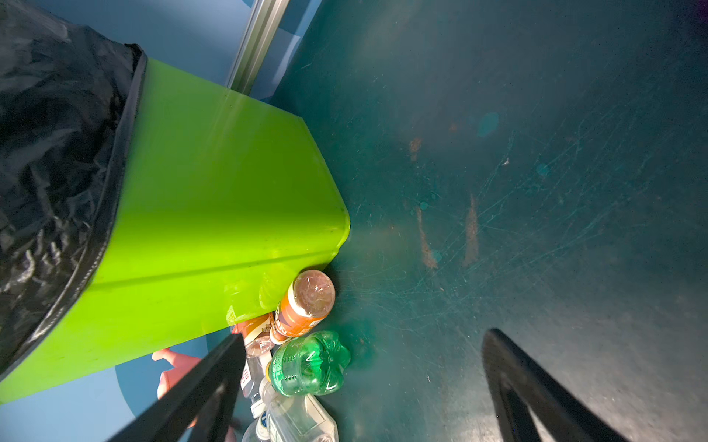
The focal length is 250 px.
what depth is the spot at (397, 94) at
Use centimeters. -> 27.3 centimeters
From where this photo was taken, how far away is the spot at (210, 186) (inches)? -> 8.5 inches
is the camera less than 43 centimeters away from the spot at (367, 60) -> yes
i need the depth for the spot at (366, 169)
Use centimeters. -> 30.2 centimeters
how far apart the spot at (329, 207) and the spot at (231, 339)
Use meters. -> 0.214 meters
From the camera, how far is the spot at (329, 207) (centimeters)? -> 30.2 centimeters
